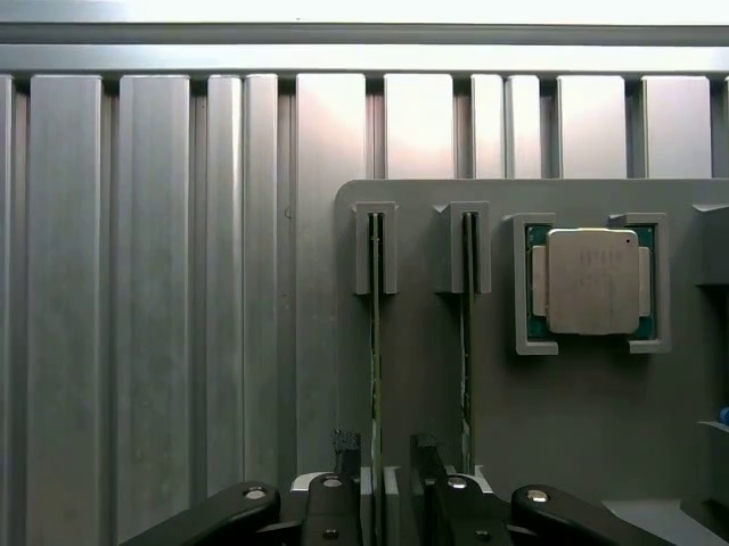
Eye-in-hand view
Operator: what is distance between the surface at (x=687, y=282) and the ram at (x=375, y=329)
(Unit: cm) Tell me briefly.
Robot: About 14.1 centimeters.
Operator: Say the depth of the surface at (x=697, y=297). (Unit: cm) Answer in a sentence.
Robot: The depth is 19.5 centimeters.
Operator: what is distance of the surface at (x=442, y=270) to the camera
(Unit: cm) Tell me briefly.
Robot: 18.5 centimeters, roughly.
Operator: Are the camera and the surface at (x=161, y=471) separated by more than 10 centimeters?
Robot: yep
